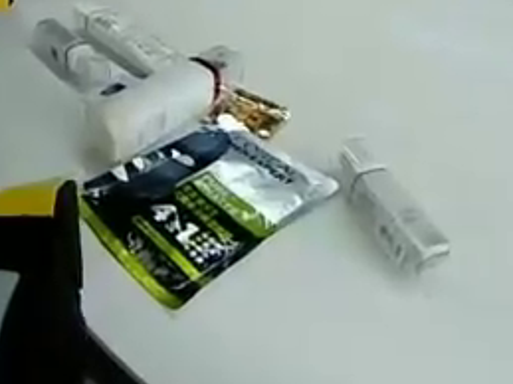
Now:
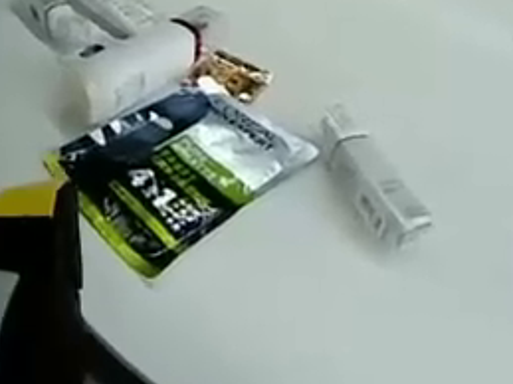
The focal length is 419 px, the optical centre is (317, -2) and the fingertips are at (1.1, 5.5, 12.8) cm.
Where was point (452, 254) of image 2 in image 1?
[470, 279]
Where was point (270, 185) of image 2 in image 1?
[290, 218]
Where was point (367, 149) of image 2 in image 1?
[385, 181]
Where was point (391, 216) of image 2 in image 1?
[410, 245]
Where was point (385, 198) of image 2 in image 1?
[404, 228]
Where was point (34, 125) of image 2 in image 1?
[58, 162]
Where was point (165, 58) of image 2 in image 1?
[185, 96]
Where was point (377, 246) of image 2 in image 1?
[396, 274]
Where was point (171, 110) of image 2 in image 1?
[192, 147]
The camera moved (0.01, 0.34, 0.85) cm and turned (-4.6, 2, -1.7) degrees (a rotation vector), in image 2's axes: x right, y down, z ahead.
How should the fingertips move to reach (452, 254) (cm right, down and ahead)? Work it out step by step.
Match in image 1: (470, 279)
Lens distortion: too large to triangulate
Estimated depth ≈ 21.9 cm
Right of the camera ≈ 8.6 cm
Down from the camera ≈ 16.3 cm
From the fingertips = (right, down, depth) - fingertips = (8.6, 16.3, 21.9) - (1.1, 5.5, 12.8) = (7.5, 10.8, 9.1) cm
Between the fingers? no
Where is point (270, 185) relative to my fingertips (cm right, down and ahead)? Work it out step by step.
Match in image 1: (290, 218)
Lens distortion: too large to triangulate
Estimated depth ≈ 25.2 cm
Right of the camera ≈ -3.1 cm
Down from the camera ≈ 12.2 cm
From the fingertips = (right, down, depth) - fingertips = (-3.1, 12.2, 25.2) - (1.1, 5.5, 12.8) = (-4.2, 6.7, 12.4) cm
Between the fingers? no
